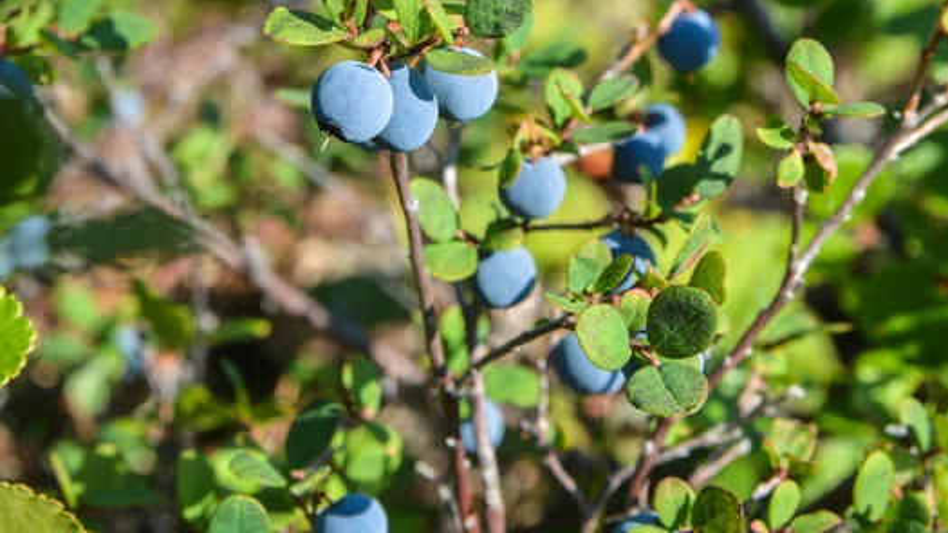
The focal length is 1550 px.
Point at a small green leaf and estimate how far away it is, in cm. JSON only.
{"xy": [667, 389], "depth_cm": 18.2}
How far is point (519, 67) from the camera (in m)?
0.23
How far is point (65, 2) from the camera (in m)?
0.23
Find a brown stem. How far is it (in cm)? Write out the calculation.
Position in the image: (436, 340)
Endpoints: (396, 152), (472, 528)
Size in the image = sqrt((472 - 396)^2 + (528 - 152)^2) = 384 px
Actual size: about 5.2 cm
Distance from the camera = focal length * actual size / size in the image = 1550 * 5.2 / 384 = 21.0 cm
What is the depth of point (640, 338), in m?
0.19
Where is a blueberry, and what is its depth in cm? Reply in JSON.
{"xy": [408, 111], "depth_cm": 17.7}
